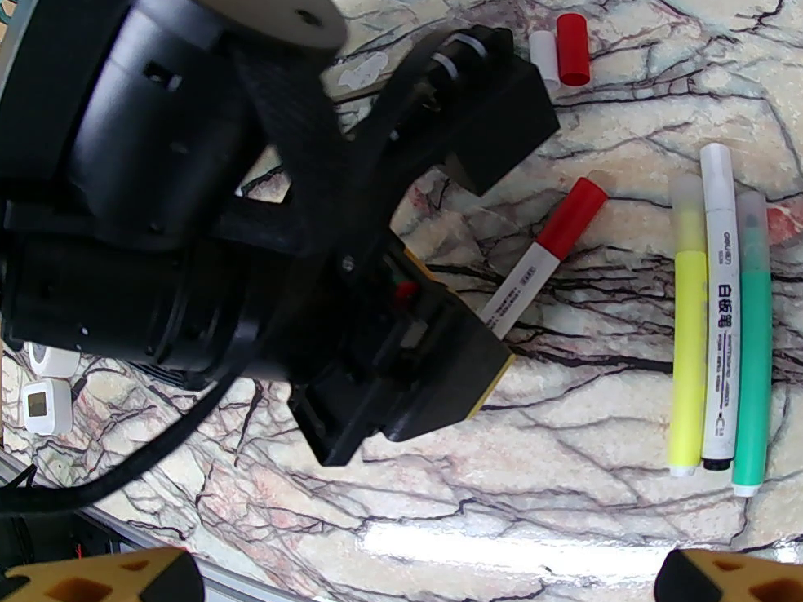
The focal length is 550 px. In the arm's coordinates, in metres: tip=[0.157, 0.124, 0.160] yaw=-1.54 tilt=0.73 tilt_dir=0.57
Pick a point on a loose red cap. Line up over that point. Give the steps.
Loose red cap: at (574, 48)
Spot straight below the gripper: (592, 427)
Offset right in the picture ≈ 0.005 m (measured parallel to the ground, though from here the point appears left of the landing spot)
Offset up in the picture ≈ 0.186 m
Picture right, in the arm's axes = (cos(yaw), sin(yaw)) = (cos(-1.54), sin(-1.54)) = (0.031, -1.000)
Picture up, in the arm's axes = (-sin(yaw), cos(yaw)) = (1.000, 0.031)
Move = offset right × picture right + offset up × picture up = 0.005 × (0.031, -1.000) + 0.186 × (1.000, 0.031) = (0.186, 0.001) m
Target = tip + move = (0.157, 0.124) + (0.186, 0.001) = (0.343, 0.125) m
Distance to move = √(0.186² + 0.001²) = 0.186 m
Lined up to begin with (within 0.02 m)? 0.186 ≥ 0.02, so no
